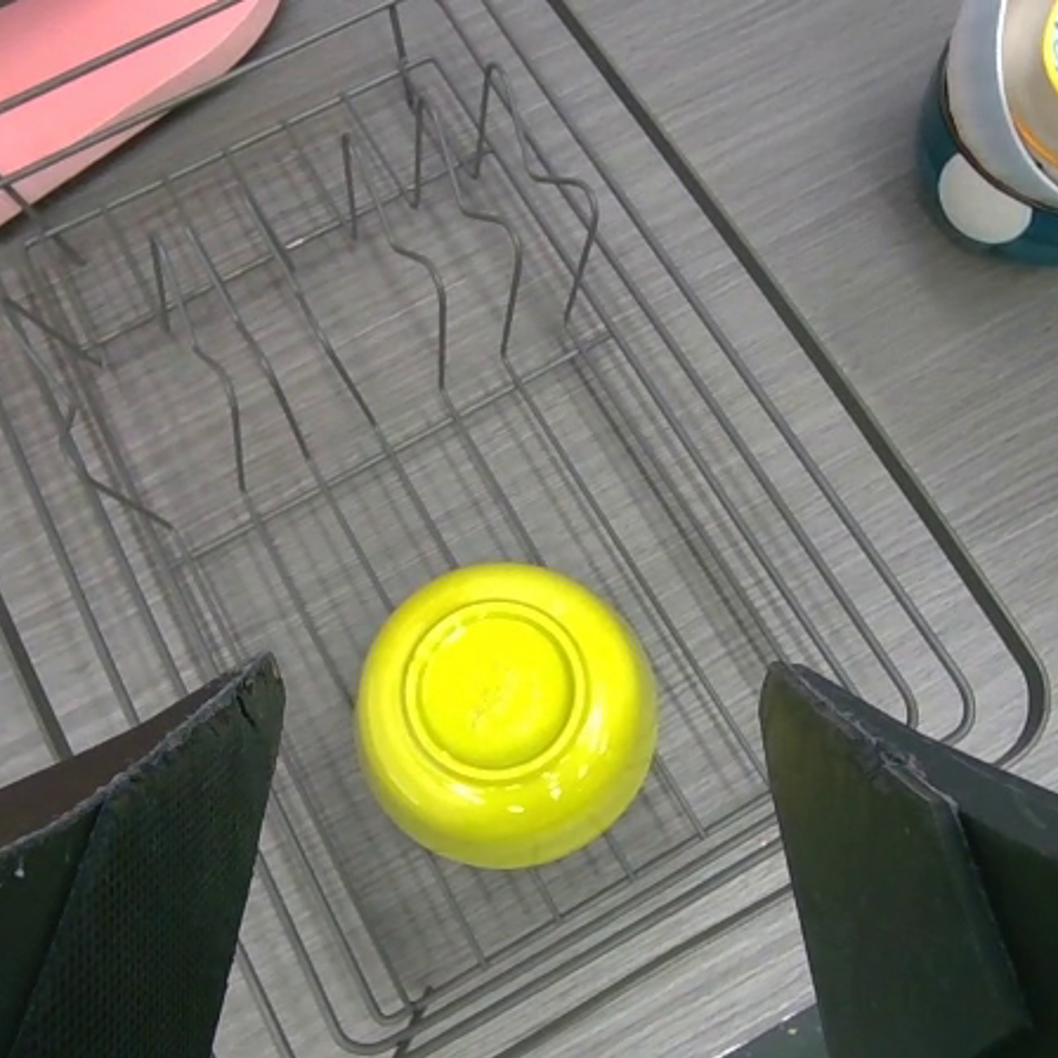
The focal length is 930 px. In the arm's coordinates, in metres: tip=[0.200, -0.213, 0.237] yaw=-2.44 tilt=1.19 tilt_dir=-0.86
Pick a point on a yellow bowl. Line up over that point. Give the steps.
Yellow bowl: at (506, 697)
Going straight down, the gripper lands at: (551, 774)
Error right in the picture ≈ -0.015 m
Error up in the picture ≈ 0.024 m
Picture right, in the arm's axes = (cos(yaw), sin(yaw)) = (cos(-2.44), sin(-2.44)) = (-0.764, -0.645)
Picture up, in the arm's axes = (-sin(yaw), cos(yaw)) = (0.645, -0.764)
Move = error right × picture right + error up × picture up = -0.015 × (-0.764, -0.645) + 0.024 × (0.645, -0.764) = (0.027, -0.009) m
Target = tip + move = (0.200, -0.213) + (0.027, -0.009) = (0.227, -0.222) m
Length of the move = √(0.027² + (-0.009)²) = 0.028 m
Lined up before the move (within 0.02 m)? 0.028 ≥ 0.02, so no
